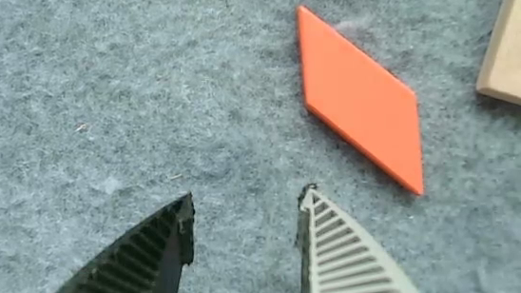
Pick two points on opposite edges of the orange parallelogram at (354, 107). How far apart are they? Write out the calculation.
Real span ≈ 2.6 cm
Edge pixels: (336, 130), (385, 69)
Span in pixels = sqrt((385 - 336)^2 + (130 - 69)^2) = 78 px
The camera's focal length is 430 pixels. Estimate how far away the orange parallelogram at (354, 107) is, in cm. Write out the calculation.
Distance = focal length * real span / span in pixels = 430 * 2.6 / 78 = 14.3 cm
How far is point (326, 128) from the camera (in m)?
0.15
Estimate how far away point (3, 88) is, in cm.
16.8
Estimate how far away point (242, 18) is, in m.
0.16
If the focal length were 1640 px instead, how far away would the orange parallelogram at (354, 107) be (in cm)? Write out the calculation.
Distance = focal length * real span / span in pixels = 1640 * 2.6 / 78 = 54.7 cm
